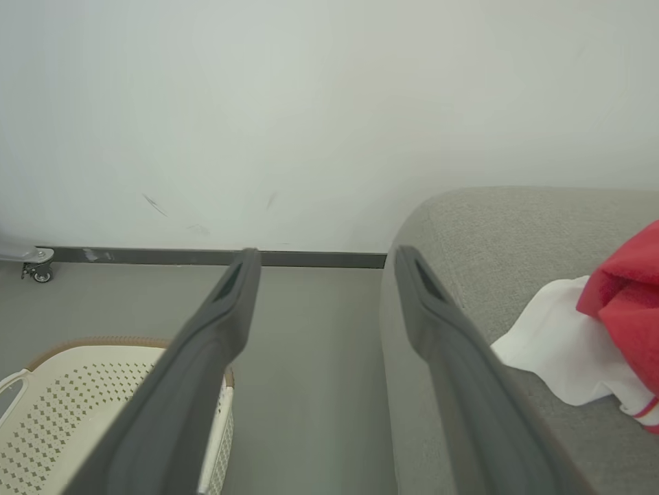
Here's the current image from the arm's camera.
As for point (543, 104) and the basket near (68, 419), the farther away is point (543, 104).
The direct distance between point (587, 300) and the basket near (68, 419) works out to 25.2 inches.
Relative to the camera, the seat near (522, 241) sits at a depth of 12.9 inches.
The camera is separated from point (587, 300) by 8.7 inches.
